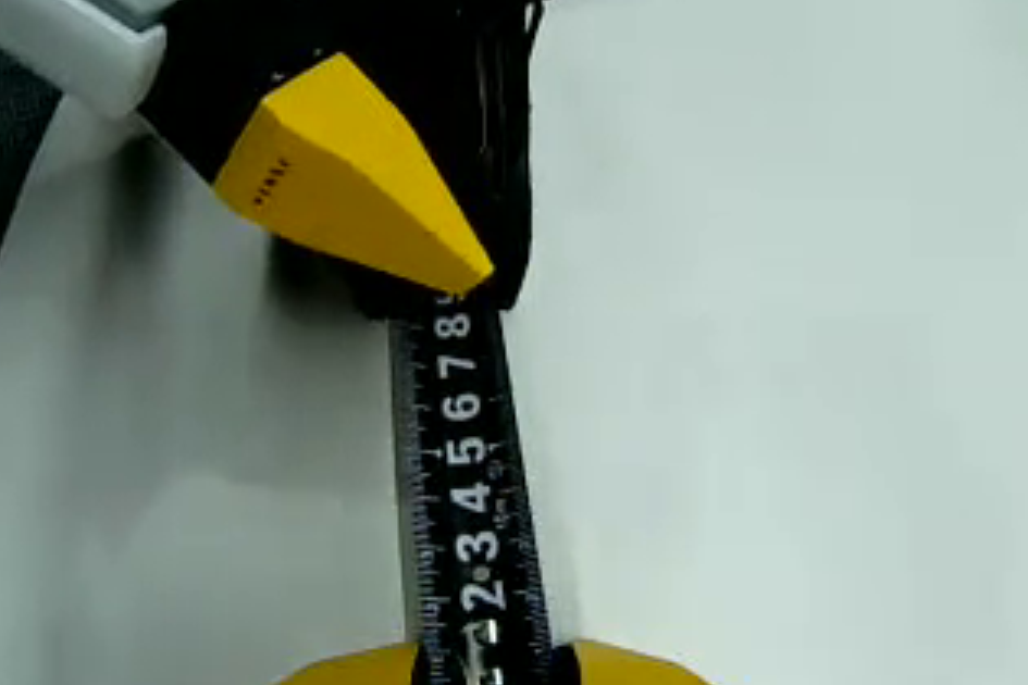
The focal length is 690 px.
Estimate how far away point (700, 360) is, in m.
0.15
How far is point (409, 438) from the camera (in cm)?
13.0
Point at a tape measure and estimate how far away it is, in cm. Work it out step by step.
Position in the image: (471, 543)
Edge pixels: (407, 515), (526, 496)
Apparent size = √((526 − 407)² + (515 − 496)²) = 121 px
Real size ≈ 2.2 cm
Depth = focal length × real size ÷ apparent size = 690 × 2.2 ÷ 121 = 12.5 cm
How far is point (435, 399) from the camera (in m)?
0.14
